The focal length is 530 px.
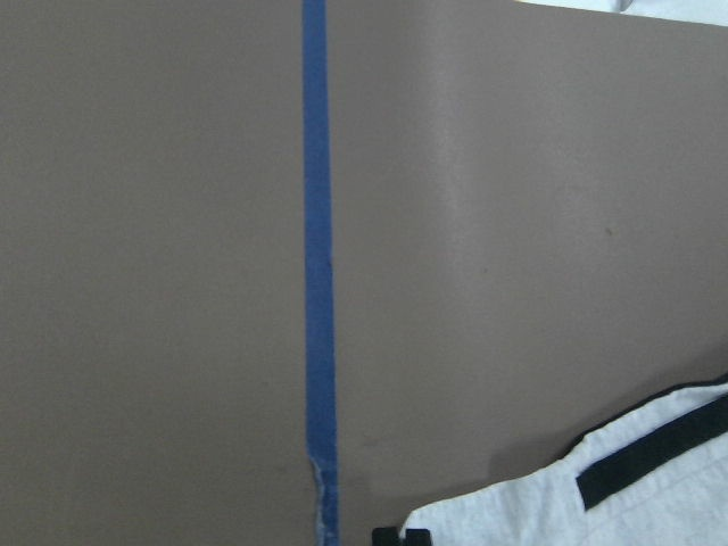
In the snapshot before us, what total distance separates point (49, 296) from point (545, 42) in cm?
23.3

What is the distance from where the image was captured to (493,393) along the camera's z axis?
19.1 centimetres

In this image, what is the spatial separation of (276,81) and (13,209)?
0.107m

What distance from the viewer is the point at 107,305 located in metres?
0.176

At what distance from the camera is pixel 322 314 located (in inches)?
7.41

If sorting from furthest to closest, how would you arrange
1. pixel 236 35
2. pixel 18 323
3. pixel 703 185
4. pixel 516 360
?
pixel 703 185 > pixel 236 35 > pixel 516 360 > pixel 18 323

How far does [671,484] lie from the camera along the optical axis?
191 mm

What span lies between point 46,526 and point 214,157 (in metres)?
0.132

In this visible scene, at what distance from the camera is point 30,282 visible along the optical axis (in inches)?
6.83

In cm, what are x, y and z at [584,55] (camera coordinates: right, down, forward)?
(10.4, -10.4, 24.9)

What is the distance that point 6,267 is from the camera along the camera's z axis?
174mm

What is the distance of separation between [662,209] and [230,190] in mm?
183

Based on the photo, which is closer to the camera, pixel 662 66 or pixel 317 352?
pixel 317 352

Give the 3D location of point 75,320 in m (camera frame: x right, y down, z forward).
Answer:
(-0.094, 0.014, 0.173)

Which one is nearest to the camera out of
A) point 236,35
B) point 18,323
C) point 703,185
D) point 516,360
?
point 18,323

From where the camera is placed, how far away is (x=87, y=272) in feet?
0.584

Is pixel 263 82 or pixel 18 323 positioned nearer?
pixel 18 323

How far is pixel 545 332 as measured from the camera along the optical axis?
202 mm

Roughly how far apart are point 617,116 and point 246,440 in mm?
211

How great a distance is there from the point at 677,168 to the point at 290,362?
19.3 cm

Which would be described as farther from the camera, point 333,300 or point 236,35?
point 236,35

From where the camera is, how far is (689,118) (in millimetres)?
250

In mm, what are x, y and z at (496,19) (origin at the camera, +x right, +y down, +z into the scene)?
(61, -119, 246)
